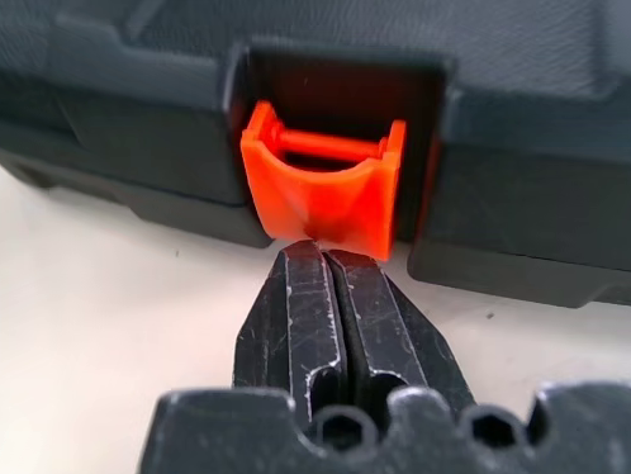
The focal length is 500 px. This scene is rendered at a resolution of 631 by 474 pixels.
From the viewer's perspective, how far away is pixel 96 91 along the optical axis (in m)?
0.086

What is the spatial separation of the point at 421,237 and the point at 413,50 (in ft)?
0.121

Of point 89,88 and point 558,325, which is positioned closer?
point 89,88

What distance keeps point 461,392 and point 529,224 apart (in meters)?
0.036

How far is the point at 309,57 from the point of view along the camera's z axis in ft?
0.256

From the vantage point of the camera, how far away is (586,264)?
0.090m

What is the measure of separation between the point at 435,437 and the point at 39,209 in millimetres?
148

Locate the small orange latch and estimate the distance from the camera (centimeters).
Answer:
(325, 185), 7.6 centimeters

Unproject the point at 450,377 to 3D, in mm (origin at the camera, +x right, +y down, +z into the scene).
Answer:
(17, 18, 63)

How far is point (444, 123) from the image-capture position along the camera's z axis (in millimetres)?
73

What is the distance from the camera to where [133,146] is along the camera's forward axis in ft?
0.314

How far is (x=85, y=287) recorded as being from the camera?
0.139 meters

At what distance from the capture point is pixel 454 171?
0.077 meters

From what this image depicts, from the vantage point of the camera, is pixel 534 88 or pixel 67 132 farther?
pixel 67 132

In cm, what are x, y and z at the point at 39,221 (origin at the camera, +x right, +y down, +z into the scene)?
(-8.7, -0.5, 15.3)

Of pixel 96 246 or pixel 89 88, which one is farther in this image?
pixel 96 246

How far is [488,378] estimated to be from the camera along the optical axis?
105mm

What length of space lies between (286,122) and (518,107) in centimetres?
3.9
